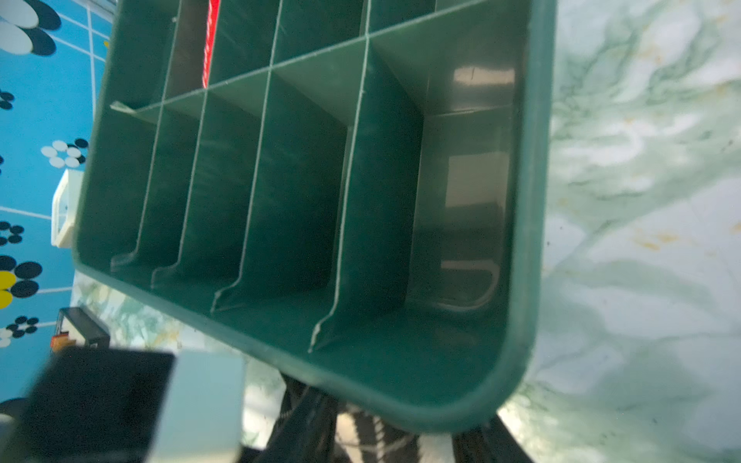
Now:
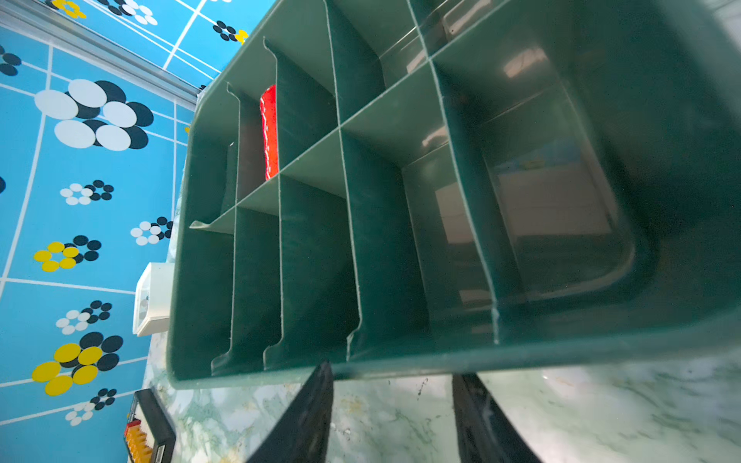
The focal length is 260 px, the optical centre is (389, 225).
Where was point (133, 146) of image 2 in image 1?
[37, 51]
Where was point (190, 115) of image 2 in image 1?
[107, 27]
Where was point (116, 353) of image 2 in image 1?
[34, 280]
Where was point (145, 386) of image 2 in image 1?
[72, 304]
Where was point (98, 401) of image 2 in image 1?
[17, 328]
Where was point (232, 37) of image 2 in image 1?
out of view
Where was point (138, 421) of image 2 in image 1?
[66, 333]
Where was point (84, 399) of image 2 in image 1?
[1, 325]
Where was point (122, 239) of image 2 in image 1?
[30, 157]
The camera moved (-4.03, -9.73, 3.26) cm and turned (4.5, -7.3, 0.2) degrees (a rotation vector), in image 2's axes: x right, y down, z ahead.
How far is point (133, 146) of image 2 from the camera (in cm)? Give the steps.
Match in image 1: (37, 51)
Lens distortion: small, but non-square pixels can throw off triangulation
Estimated depth ≈ 54.0 cm
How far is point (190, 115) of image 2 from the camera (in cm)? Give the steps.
Match in image 1: (107, 27)
Lens distortion: small, but non-square pixels can throw off triangulation
Estimated depth ≈ 62.4 cm
